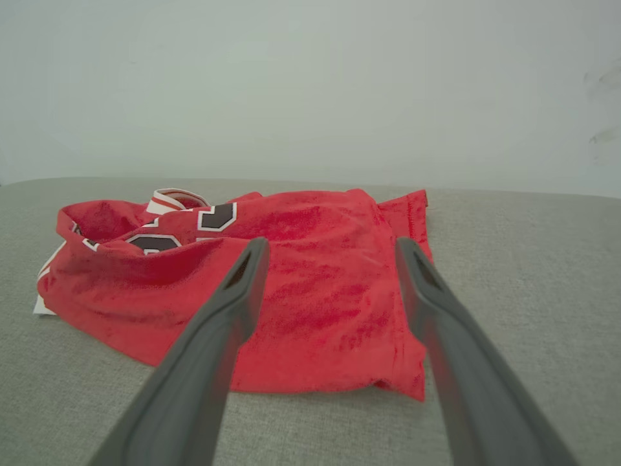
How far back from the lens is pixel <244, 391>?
192 millimeters
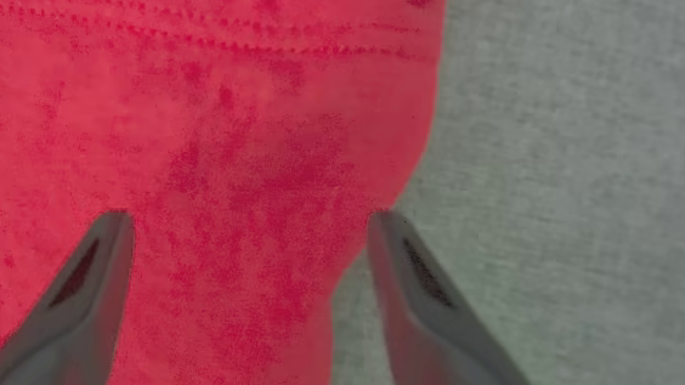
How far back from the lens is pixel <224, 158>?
133 millimeters
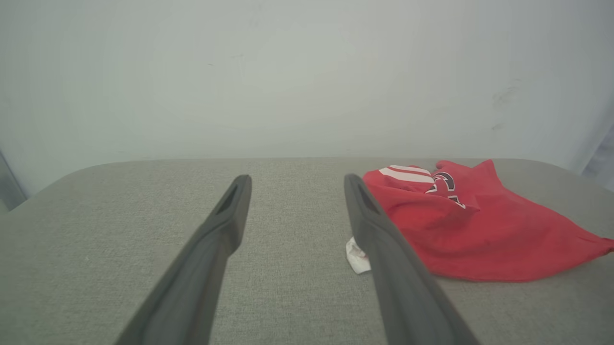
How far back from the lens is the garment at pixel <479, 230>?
247 millimeters
